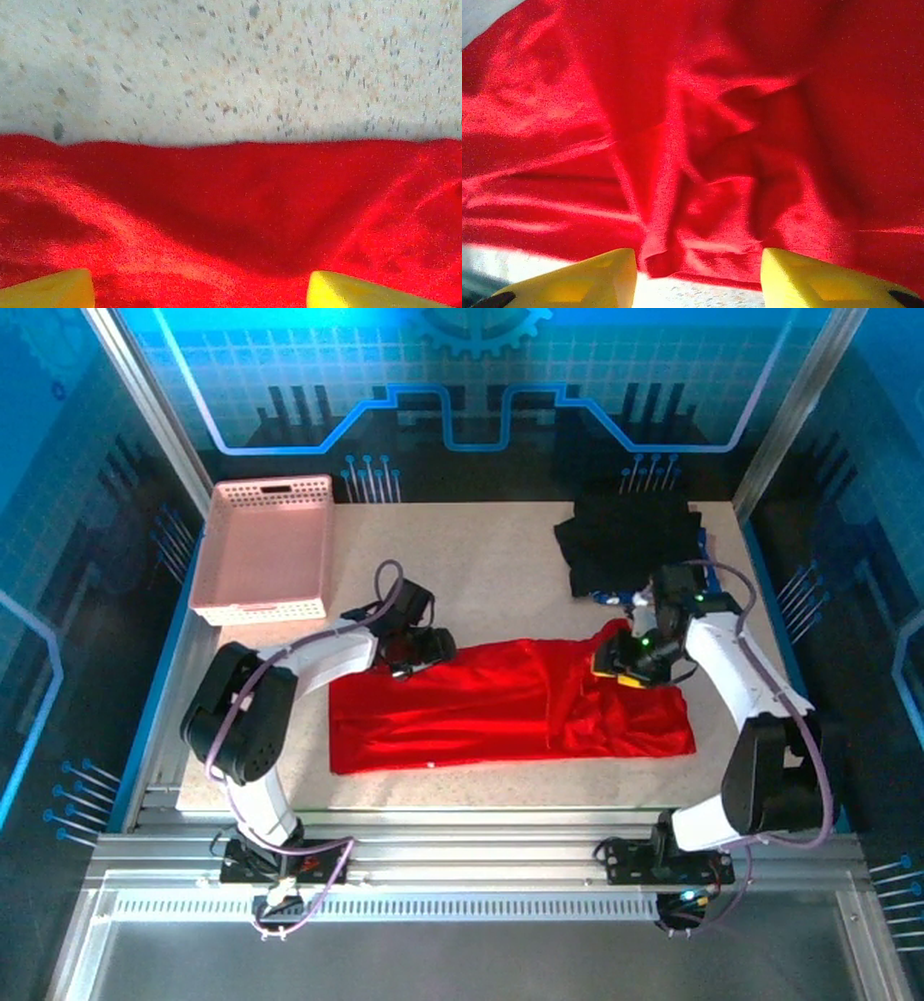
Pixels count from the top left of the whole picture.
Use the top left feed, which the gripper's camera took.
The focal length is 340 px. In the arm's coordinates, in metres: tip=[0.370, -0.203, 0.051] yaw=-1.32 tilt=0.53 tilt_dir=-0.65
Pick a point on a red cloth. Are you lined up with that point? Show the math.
Red cloth: at (204, 243)
Going straight down, the gripper lands at: (174, 258)
Error right in the image ≈ 0.009 m
Error up in the image ≈ 0.005 m
Image right, in the arm's axes = (cos(yaw), sin(yaw)) = (cos(-1.32), sin(-1.32)) = (0.248, -0.969)
Image up, in the arm's axes = (-sin(yaw), cos(yaw)) = (0.969, 0.248)
Move = error right × image right + error up × image up = 0.009 × (0.248, -0.969) + 0.005 × (0.969, 0.248) = (0.007, -0.007) m
New position = tip + move = (0.370, -0.203) + (0.007, -0.007) = (0.377, -0.210) m
Length of the move = √(0.007² + (-0.007)²) = 0.010 m
Lined up (within 0.02 m)? 0.010 < 0.02, so yes
